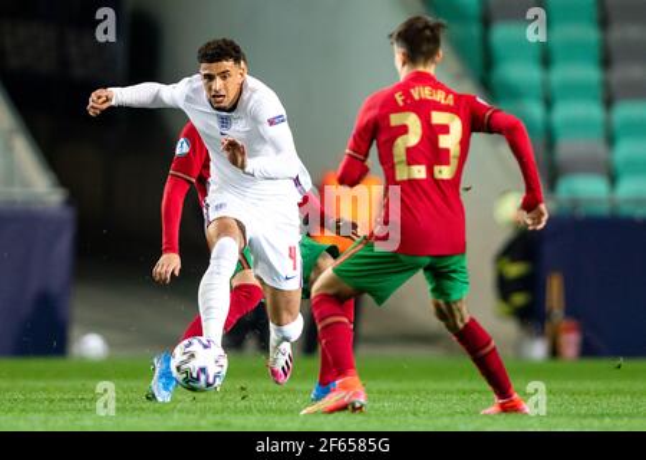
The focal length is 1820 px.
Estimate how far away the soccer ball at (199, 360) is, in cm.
679.7
